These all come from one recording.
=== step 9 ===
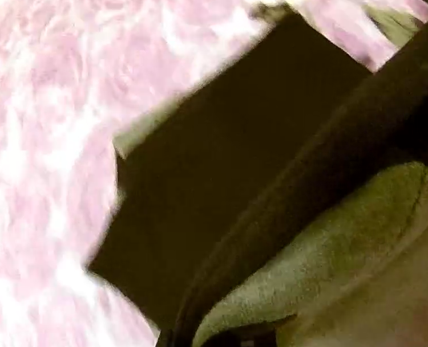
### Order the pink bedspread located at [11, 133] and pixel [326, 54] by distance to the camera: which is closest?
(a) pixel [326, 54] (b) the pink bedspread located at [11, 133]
a

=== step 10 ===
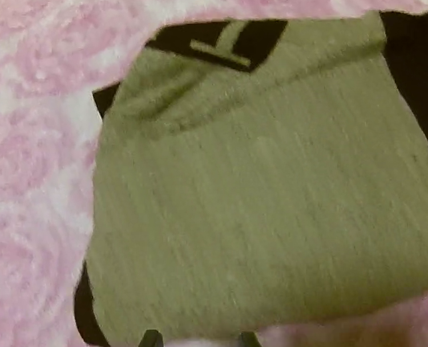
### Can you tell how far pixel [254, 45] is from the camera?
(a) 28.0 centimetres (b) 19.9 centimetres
a

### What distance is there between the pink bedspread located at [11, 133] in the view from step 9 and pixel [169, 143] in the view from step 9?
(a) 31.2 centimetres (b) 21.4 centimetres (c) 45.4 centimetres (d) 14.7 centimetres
b

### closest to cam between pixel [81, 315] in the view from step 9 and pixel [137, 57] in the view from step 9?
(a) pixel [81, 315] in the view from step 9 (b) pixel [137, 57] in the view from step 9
a

